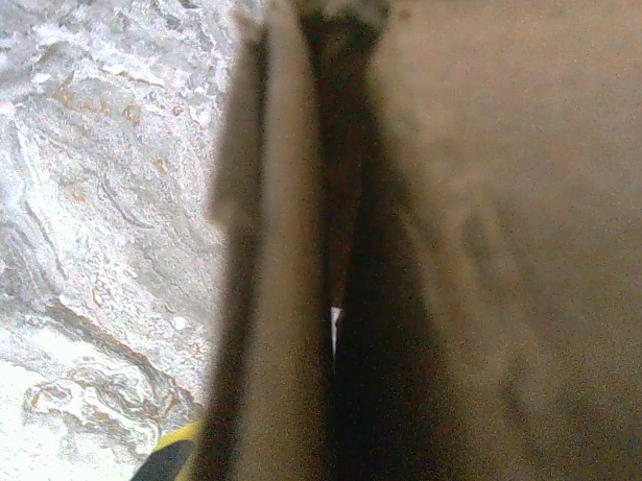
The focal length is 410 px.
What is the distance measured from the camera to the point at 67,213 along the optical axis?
0.30 metres

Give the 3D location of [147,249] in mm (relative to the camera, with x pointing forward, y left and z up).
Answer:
(322, 136, -7)

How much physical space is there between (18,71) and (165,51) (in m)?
0.10

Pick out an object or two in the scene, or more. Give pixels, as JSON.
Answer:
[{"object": "cardboard", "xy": [490, 199]}]

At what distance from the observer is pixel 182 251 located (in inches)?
13.16

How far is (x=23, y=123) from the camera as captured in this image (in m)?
0.28

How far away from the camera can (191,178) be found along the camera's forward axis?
1.113 ft

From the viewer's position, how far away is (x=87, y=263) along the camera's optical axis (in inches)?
11.85

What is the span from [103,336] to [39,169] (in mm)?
128

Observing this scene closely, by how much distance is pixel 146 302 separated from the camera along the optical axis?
1.051ft

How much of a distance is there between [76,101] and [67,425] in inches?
9.22

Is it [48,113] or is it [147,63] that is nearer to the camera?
[48,113]

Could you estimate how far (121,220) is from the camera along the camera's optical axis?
31.3 centimetres

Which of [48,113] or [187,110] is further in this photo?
[187,110]

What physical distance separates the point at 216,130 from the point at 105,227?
11.9 cm

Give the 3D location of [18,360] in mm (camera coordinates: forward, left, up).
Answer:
(280, 207, -82)

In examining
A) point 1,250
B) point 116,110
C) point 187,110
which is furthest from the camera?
point 187,110

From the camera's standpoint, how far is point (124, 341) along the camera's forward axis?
1.025 ft
